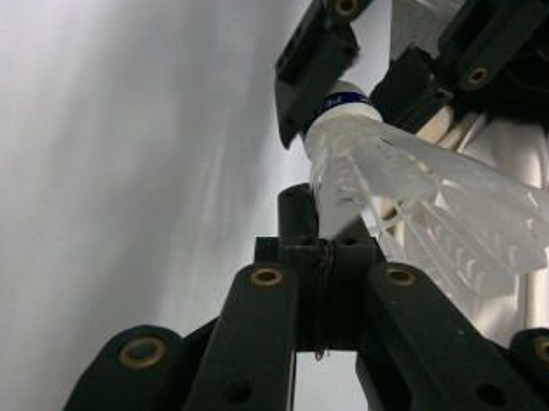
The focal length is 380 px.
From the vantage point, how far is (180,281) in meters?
0.174

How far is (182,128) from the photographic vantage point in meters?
0.190

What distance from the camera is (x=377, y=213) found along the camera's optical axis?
0.083 meters

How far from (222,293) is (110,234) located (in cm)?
5.7

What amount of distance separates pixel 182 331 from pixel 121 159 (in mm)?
84

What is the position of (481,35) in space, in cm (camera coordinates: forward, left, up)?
(10.6, -5.9, 4.8)

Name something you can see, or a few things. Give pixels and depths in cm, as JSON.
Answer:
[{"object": "shuttlecock", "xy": [394, 178], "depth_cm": 8.3}]

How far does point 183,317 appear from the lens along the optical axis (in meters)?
0.171

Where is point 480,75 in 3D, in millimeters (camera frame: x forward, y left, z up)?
(114, -62, 39)

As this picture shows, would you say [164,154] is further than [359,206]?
Yes

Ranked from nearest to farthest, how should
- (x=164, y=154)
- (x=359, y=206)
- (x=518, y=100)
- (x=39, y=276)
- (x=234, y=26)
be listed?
1. (x=359, y=206)
2. (x=39, y=276)
3. (x=164, y=154)
4. (x=234, y=26)
5. (x=518, y=100)

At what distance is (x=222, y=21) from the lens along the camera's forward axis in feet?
0.696

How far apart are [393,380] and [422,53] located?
0.327ft

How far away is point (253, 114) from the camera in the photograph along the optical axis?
0.677 ft

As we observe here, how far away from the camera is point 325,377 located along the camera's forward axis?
0.189m

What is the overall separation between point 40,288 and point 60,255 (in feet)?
0.048

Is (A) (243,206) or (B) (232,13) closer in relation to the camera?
(A) (243,206)

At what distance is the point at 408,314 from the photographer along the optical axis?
0.064 metres
